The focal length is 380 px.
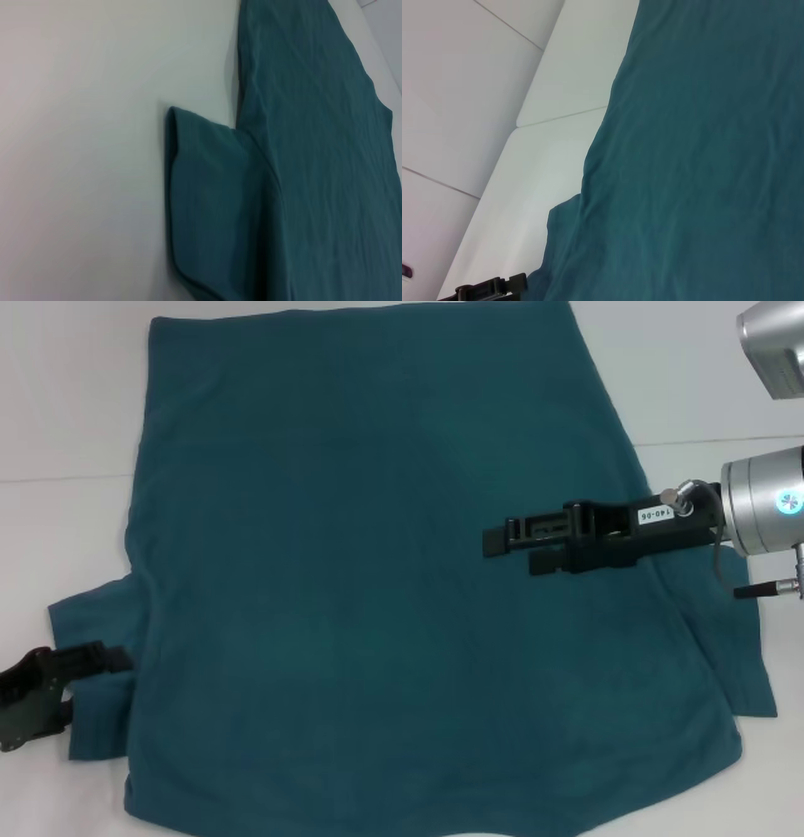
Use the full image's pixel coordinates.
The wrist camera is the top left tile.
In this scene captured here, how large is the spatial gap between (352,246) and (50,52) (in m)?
0.358

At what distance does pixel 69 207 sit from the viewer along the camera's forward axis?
0.150m

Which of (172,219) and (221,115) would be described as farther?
(221,115)

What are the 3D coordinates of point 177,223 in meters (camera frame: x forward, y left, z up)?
(0.197, 0.010, -0.037)

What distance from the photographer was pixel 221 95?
271 mm

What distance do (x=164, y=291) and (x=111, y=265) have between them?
3.4cm

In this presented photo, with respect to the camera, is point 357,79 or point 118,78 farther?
point 357,79

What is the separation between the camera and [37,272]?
0.133 metres

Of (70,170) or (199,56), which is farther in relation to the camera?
(199,56)

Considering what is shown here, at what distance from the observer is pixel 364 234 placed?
0.450m

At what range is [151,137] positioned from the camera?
0.199m

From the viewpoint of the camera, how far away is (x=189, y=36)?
0.845 feet

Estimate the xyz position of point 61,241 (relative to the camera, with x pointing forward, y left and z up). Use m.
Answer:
(0.144, 0.050, -0.033)

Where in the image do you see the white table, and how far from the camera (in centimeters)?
(81, 157), 16.1 centimeters

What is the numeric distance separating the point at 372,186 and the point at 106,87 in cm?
46.6

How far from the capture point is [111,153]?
0.573 ft

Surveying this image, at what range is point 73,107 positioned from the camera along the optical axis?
16.4 centimetres

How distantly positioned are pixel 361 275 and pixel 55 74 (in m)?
0.368
